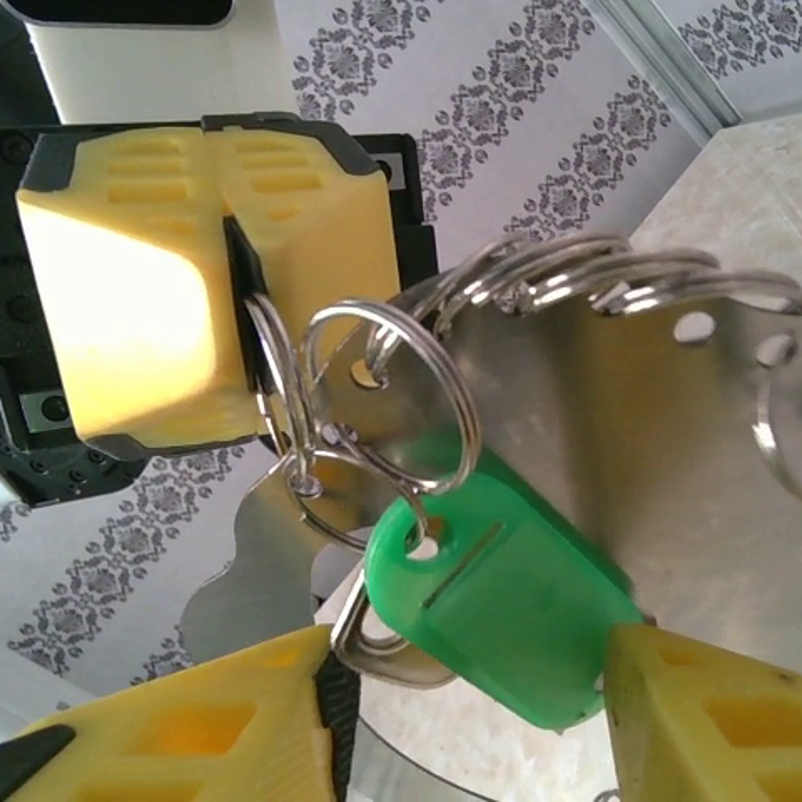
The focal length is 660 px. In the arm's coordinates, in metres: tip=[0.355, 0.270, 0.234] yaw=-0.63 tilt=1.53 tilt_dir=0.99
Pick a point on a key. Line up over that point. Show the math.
Key: at (502, 592)
Spot straight below the gripper: (481, 656)
Gap right in the picture ~ 0.013 m
Gap up in the picture ~ -0.002 m
Picture right, in the arm's axes = (cos(yaw), sin(yaw)) = (cos(-0.63), sin(-0.63)) = (0.808, -0.589)
Picture up, in the arm's axes = (-sin(yaw), cos(yaw)) = (0.589, 0.808)
Move = gap right * picture right + gap up * picture up = 0.013 * (0.808, -0.589) + (-0.002) * (0.589, 0.808) = (0.009, -0.009) m
Target = tip + move = (0.355, 0.270) + (0.009, -0.009) = (0.364, 0.261) m
Distance to move = sqrt(0.009**2 + (-0.009)**2) = 0.013 m
Lined up already (within 0.02 m)? 0.013 < 0.02, so yes
